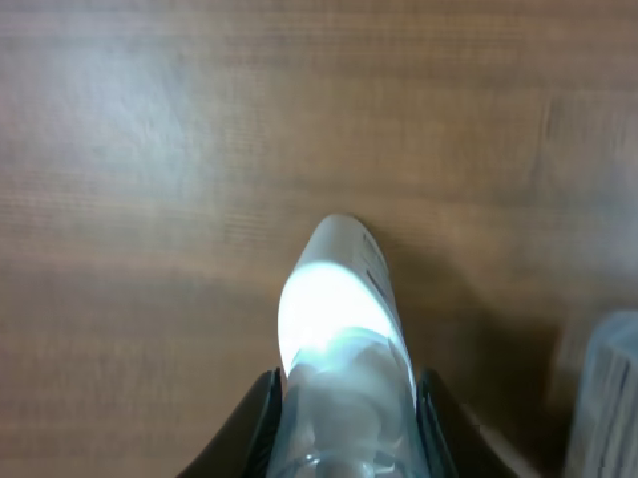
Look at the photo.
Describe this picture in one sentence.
A gripper with dark fingers is at a clear, rounded object beside a white, tube-like object on a brown wooden surface.

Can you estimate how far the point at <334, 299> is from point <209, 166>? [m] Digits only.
0.127

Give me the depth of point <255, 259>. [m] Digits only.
0.207

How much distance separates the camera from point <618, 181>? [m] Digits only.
0.192

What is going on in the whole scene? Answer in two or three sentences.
The camera looks down at a brown wood-grain surface, with the dark fingers of a gripper at the bottom of the view. Between the fingers is a clear, shiny, rounded object, and a white cylindrical object is just beyond it. Another clear or pale ridged object is partly visible at the right edge.

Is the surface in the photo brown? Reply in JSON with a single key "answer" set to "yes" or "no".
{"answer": "yes"}

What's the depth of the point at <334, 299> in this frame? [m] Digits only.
0.096

